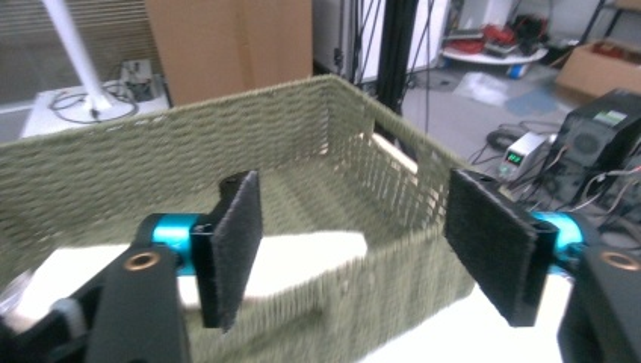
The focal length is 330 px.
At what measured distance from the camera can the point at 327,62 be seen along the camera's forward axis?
2.300 m

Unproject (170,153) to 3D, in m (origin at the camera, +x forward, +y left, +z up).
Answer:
(0.359, 0.164, 0.030)

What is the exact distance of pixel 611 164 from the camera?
1257 mm

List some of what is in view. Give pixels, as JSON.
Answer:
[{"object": "cloth", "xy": [309, 257]}]

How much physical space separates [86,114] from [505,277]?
2.140 metres

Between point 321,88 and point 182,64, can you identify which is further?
point 182,64

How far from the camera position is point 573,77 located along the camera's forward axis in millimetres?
2010

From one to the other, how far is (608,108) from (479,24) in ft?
5.159

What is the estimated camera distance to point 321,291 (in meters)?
0.184

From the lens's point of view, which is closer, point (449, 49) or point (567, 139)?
point (567, 139)

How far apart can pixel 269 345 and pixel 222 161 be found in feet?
0.810

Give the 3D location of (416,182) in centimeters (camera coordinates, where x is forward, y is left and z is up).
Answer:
(31.8, -9.3, -0.1)

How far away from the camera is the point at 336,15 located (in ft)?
6.686

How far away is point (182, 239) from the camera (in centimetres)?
7.4

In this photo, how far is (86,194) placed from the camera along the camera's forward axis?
1.108ft

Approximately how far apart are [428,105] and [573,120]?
94.9cm

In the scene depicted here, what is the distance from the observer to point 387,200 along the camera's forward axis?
1.216ft

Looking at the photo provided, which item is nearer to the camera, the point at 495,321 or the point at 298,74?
the point at 495,321
